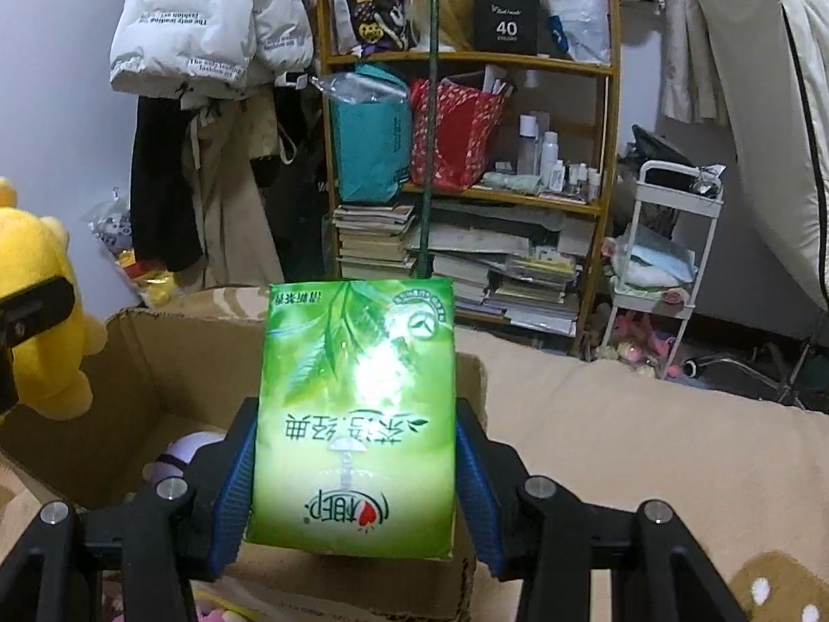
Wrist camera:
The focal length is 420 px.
Please work out how wide the tissue pack is. Use millimeters. A rough figure will do.
51 millimeters.
Which one is deeper in the image, the tissue pack or the box?
The box.
